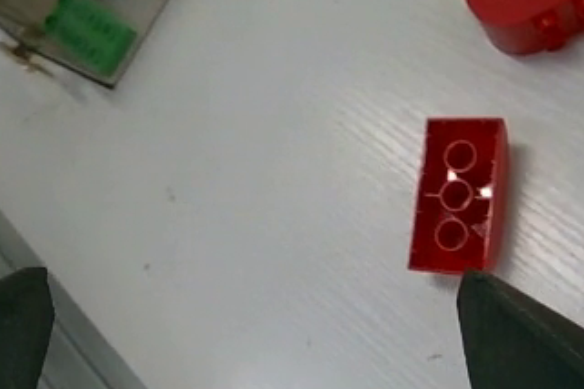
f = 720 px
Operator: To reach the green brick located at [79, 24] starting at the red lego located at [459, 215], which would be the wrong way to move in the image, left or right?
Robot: Right.
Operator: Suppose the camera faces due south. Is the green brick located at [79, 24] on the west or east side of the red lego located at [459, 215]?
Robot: East.
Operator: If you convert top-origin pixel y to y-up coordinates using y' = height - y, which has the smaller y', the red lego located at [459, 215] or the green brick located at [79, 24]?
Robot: The red lego.
